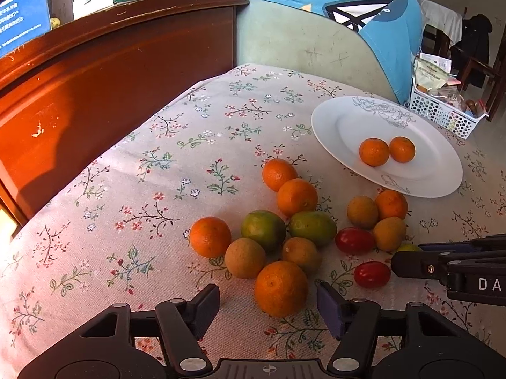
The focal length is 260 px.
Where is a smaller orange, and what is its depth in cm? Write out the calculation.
Location: (278, 171)
Opposite edges: (264, 182), (290, 164)
Span in the image = sqrt((290 - 264)^2 + (182 - 164)^2) = 32 px
Real span ≈ 2.8 cm
Distance from the camera = focal length * real span / span in the image = 260 * 2.8 / 32 = 22.8 cm
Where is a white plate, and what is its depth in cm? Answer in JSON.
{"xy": [342, 122], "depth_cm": 30.6}
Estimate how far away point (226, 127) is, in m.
0.30
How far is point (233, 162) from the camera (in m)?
0.26
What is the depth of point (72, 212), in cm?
20.6
